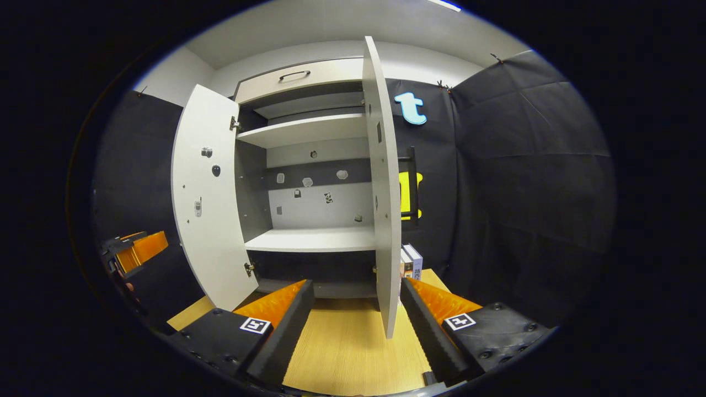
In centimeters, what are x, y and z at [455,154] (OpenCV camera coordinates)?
(53.6, -29.1, 78.9)

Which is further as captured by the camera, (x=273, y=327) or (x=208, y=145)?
(x=208, y=145)

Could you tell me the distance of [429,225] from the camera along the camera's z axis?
2.745ft

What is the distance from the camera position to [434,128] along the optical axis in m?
0.776

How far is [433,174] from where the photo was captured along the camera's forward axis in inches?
31.72

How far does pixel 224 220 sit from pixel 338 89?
627mm

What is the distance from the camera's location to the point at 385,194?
0.271 metres

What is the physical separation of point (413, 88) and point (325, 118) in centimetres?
66.2

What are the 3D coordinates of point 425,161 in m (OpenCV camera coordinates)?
(0.351, -0.231, 0.798)

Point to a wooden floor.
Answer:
(353,353)

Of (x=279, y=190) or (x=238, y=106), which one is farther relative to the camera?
(x=279, y=190)

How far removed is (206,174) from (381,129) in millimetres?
465

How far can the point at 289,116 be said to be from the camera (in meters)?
0.701

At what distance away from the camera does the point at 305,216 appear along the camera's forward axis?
0.739 m

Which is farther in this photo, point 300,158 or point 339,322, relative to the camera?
point 300,158

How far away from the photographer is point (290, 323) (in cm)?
8.1

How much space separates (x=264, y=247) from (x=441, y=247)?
0.848 meters

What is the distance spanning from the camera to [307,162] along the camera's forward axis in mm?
713
